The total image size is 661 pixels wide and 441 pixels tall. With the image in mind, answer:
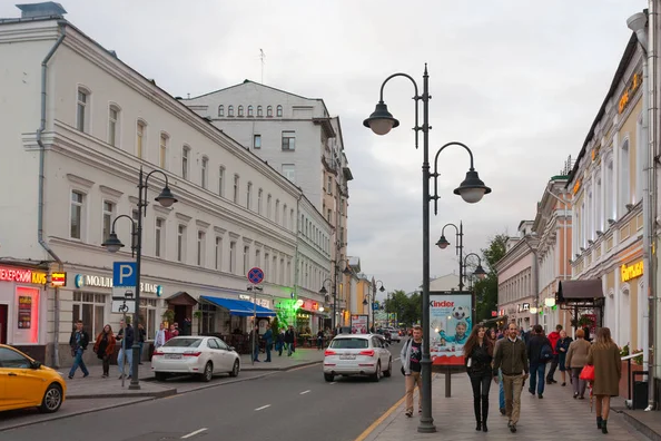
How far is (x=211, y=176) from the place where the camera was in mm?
41179

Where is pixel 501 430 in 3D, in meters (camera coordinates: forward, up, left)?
(13.31, -3.46, -2.82)

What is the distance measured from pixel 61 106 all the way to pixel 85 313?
718 cm

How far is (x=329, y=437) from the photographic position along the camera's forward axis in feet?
42.3

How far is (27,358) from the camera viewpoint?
1501cm

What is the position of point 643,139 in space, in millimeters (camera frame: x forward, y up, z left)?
(18776, 1879, -7296)

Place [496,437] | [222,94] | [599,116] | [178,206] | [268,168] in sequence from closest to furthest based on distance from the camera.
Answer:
1. [496,437]
2. [599,116]
3. [178,206]
4. [268,168]
5. [222,94]

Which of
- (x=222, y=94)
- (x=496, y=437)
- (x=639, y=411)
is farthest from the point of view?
(x=222, y=94)

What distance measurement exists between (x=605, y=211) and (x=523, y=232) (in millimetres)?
54375

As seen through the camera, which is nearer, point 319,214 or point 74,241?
point 74,241

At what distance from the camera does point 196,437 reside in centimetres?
1266

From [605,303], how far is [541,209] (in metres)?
26.5

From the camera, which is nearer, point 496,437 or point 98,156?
point 496,437

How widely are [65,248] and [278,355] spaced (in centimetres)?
1930

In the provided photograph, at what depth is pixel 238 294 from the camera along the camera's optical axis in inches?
1824

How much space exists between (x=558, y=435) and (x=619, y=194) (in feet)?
34.8

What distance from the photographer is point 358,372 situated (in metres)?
25.4

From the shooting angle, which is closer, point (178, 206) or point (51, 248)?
point (51, 248)

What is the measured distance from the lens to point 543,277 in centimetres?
5271

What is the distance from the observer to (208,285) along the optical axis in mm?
40898

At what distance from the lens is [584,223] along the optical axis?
30732mm

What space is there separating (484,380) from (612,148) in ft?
39.7

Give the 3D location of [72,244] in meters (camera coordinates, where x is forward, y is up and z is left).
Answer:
(26.91, -0.80, 8.61)
